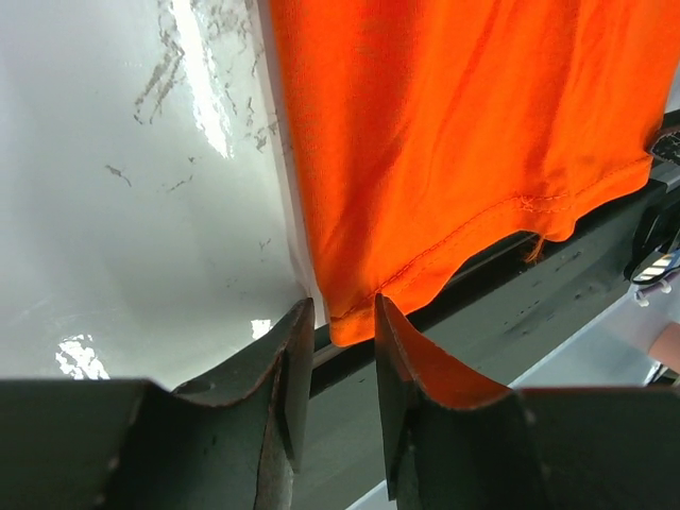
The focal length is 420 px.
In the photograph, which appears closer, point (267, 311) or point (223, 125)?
point (223, 125)

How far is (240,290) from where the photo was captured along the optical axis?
0.130 meters

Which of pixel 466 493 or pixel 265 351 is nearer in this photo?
pixel 466 493

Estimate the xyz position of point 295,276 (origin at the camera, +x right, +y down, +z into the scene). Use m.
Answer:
(-0.017, 0.007, 0.141)

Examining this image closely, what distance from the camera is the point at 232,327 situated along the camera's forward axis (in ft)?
0.443

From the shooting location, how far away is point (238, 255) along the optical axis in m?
0.123

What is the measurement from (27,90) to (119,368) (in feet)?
0.246

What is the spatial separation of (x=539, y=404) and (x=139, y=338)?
0.112 meters

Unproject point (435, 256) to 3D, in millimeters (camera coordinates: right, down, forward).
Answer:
(36, 0, 167)

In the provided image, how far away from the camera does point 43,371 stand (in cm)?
10.5

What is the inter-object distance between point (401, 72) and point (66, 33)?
3.03 inches

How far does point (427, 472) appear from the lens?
61mm

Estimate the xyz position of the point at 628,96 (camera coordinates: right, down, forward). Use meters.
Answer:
(0.138, -0.078, 0.201)

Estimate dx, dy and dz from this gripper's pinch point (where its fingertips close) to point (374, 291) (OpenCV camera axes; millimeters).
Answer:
(12, -6, 4)

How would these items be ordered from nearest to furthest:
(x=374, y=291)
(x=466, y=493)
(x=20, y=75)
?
(x=466, y=493) < (x=20, y=75) < (x=374, y=291)

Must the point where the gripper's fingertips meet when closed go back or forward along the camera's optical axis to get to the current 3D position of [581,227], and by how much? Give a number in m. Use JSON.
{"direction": "forward", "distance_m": 0.118}

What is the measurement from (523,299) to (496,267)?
39 mm

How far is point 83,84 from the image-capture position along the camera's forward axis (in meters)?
0.082

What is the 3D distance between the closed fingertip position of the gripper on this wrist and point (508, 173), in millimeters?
93

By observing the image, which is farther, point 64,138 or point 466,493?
point 64,138

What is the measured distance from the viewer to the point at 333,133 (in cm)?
11.5

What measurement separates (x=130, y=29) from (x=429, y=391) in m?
0.090

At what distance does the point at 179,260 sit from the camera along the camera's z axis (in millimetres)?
112

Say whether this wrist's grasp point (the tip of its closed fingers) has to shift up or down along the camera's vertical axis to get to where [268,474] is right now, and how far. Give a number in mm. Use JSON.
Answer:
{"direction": "down", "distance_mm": 18}

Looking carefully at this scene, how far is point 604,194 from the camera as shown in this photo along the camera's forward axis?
0.224 m

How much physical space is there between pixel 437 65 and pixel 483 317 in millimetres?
153

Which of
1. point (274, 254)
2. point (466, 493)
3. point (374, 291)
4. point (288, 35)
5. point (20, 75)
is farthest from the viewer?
point (374, 291)
